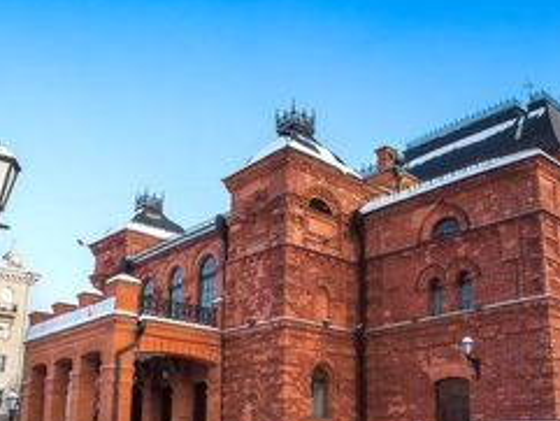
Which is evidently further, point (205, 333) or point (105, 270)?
point (105, 270)

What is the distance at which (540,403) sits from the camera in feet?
57.7

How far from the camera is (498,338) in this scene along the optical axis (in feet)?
62.7

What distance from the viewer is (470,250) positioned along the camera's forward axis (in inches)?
815

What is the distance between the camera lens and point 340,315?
2322 centimetres

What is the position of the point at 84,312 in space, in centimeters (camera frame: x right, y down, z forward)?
(-635, 345, 2332)

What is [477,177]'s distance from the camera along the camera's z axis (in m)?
20.9

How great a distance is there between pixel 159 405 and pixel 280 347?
6.90 meters

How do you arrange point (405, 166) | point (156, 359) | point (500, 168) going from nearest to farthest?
point (500, 168) < point (156, 359) < point (405, 166)

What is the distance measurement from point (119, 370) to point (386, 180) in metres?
14.2

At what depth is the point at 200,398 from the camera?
24838 millimetres

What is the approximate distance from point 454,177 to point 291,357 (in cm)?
766

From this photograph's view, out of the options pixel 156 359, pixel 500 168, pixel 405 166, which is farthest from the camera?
pixel 405 166

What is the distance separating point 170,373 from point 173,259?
545 cm

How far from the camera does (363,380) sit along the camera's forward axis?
22.9 meters

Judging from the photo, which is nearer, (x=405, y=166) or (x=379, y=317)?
(x=379, y=317)

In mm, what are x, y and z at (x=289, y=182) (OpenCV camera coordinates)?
(388, -861, 22886)

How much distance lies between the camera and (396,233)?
2339 cm

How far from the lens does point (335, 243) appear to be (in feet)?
78.3

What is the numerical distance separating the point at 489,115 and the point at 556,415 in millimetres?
15151

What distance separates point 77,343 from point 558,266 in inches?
621

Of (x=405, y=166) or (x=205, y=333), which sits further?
(x=405, y=166)

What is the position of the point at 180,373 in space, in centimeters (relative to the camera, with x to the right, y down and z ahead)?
(-354, 592, 2484)
